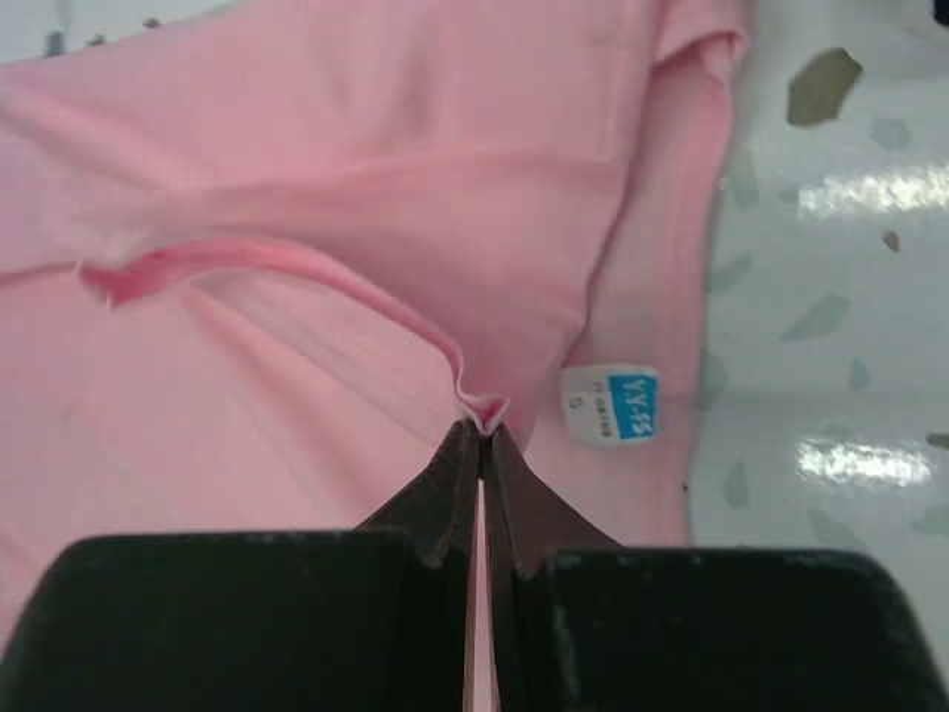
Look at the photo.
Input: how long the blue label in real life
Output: 1.9 centimeters.
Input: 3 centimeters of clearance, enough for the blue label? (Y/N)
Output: Y.
